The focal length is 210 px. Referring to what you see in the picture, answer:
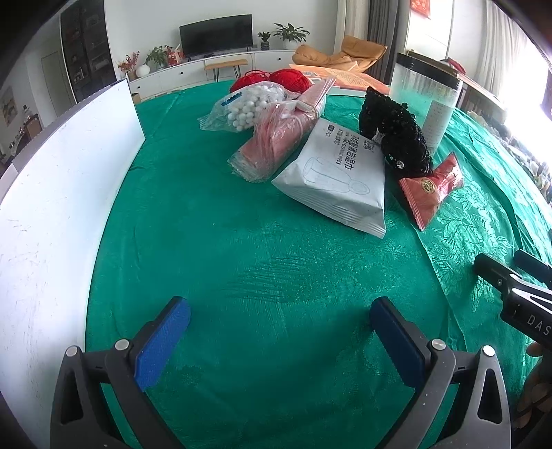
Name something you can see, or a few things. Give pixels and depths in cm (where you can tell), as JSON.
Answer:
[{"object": "black lace", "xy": [396, 137]}, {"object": "table", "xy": [241, 259], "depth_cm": 12.7}]

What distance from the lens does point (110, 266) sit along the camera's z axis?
12.1cm

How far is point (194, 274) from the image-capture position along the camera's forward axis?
12.1cm

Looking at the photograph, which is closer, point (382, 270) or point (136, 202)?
point (382, 270)

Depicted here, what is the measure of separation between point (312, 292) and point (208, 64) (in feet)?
8.953

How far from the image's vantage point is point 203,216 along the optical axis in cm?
14.7

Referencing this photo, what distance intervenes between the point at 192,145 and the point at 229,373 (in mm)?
218

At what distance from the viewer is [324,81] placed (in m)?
0.217

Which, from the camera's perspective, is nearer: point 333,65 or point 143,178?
point 143,178

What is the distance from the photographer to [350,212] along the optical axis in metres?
0.136

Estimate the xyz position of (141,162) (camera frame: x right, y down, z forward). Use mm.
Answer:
(-157, -86, 196)

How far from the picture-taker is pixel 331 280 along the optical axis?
0.390ft

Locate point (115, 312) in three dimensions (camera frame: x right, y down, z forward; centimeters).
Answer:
(-10.7, 4.9, 10.3)

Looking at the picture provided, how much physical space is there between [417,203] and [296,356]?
13.7 cm

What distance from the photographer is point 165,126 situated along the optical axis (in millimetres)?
248

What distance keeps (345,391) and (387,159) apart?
0.606ft

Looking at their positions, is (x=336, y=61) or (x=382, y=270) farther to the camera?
(x=336, y=61)

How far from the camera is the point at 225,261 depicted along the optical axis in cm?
12.6
